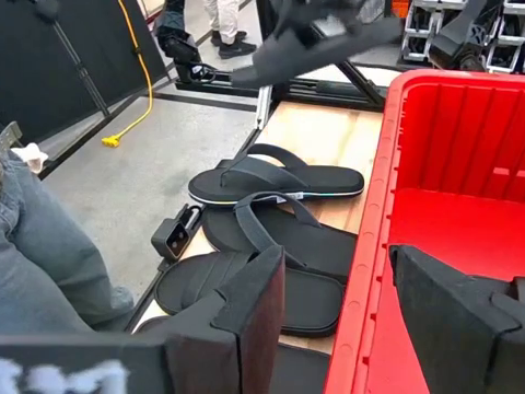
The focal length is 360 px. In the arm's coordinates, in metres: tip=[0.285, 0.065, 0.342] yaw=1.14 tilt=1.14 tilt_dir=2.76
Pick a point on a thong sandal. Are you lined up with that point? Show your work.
Thong sandal: at (253, 229)
Where the gripper would land if lowered vertically: below the picture
Error right in the picture ≈ -0.115 m
Error up in the picture ≈ 0.265 m
Picture right, in the arm's axes = (cos(yaw), sin(yaw)) = (cos(1.14), sin(1.14)) = (0.418, 0.909)
Picture up, in the arm's axes = (-sin(yaw), cos(yaw)) = (-0.909, 0.418)
Move = error right * picture right + error up * picture up = -0.115 * (0.418, 0.909) + 0.265 * (-0.909, 0.418) = (-0.289, 0.006) m
New position = tip + move = (0.285, 0.065) + (-0.289, 0.006) = (-0.004, 0.071) m
Length of the move = sqrt((-0.289)^2 + 0.006^2) = 0.289 m
Lined up (within 0.02 m)? 0.289 >= 0.02, so no
